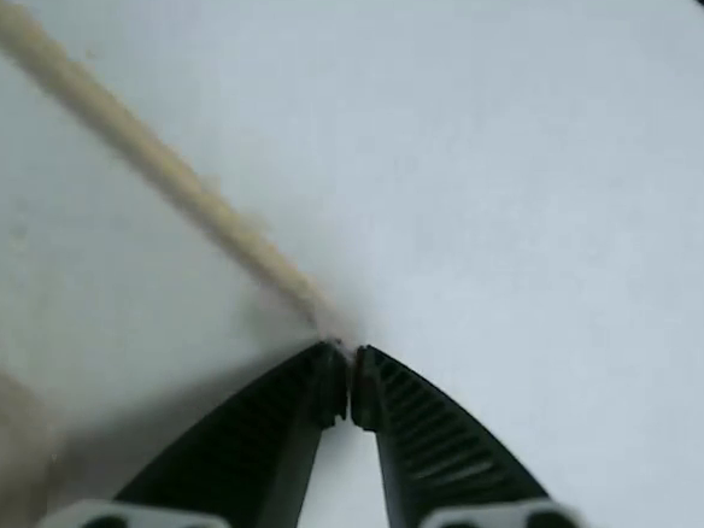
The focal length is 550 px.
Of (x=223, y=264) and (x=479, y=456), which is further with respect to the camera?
(x=223, y=264)

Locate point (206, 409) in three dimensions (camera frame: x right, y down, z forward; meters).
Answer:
(-0.036, 0.036, 0.134)

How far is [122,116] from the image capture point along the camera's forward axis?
131 millimetres

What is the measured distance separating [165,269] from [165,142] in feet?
0.102

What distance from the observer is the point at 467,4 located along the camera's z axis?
0.165 metres

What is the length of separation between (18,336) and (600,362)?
0.543 ft

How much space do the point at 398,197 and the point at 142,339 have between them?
0.252 ft

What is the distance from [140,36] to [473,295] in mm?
112

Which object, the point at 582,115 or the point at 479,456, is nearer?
the point at 479,456

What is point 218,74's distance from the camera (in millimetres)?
140

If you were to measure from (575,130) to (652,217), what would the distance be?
0.138 feet

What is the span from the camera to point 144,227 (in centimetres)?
13.2

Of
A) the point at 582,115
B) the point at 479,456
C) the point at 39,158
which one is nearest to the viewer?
the point at 479,456

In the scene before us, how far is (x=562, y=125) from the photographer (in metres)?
0.174

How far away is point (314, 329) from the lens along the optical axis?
14.5 centimetres

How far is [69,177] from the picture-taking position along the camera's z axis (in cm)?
12.7

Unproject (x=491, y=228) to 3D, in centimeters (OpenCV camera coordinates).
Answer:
(4.2, -1.1, 16.5)

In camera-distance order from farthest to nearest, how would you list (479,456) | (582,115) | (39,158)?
(582,115)
(39,158)
(479,456)

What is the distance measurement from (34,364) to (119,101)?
0.064 metres

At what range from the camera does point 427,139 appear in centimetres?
15.8

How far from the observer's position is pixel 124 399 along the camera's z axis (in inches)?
5.05

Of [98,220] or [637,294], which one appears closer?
[98,220]

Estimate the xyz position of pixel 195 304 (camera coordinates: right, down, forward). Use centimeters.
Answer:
(-3.9, 1.0, 13.5)
